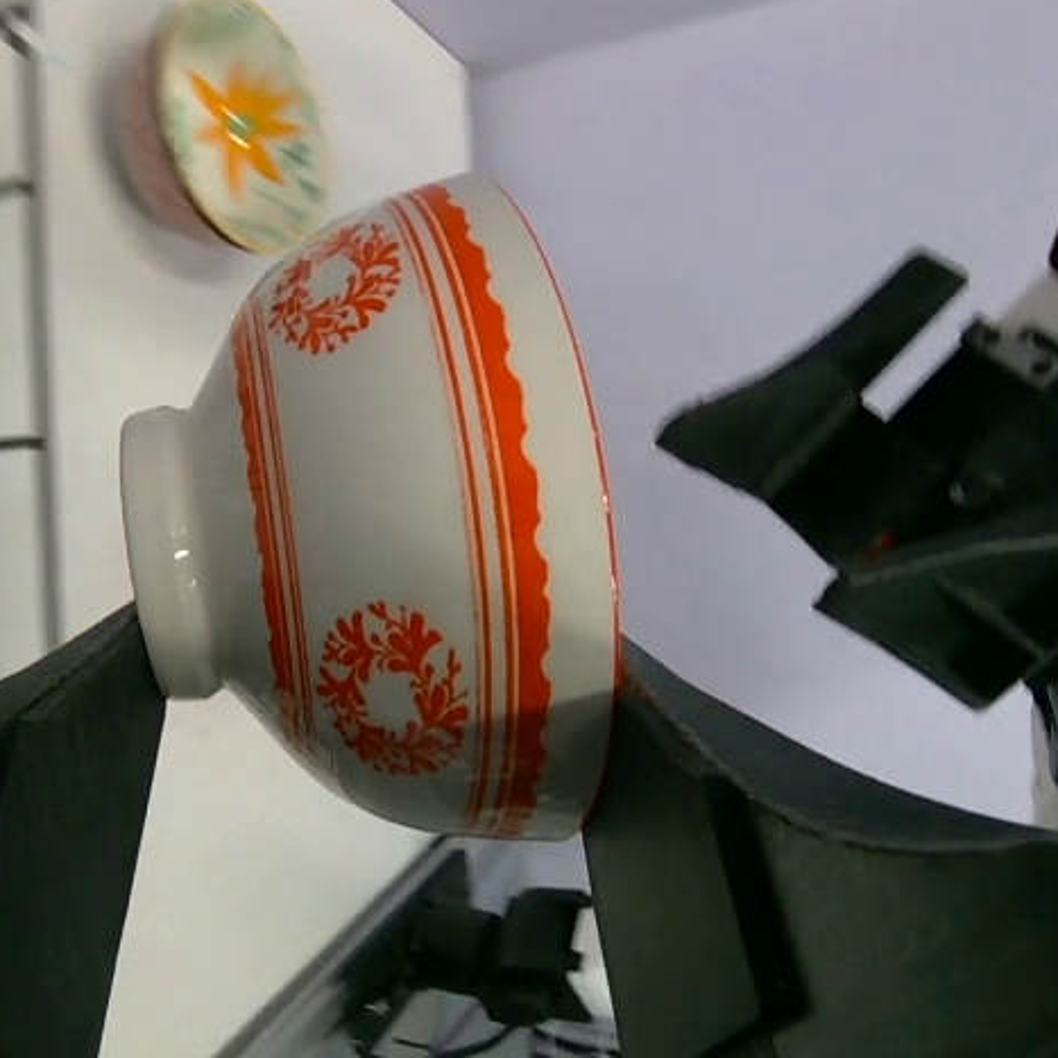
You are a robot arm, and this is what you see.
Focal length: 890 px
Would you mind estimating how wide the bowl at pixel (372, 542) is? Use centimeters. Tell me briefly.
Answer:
The bowl at pixel (372, 542) has a width of 6.6 centimeters.
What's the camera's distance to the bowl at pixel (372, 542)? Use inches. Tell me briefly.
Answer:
Looking through the camera, the bowl at pixel (372, 542) is about 4.3 inches away.
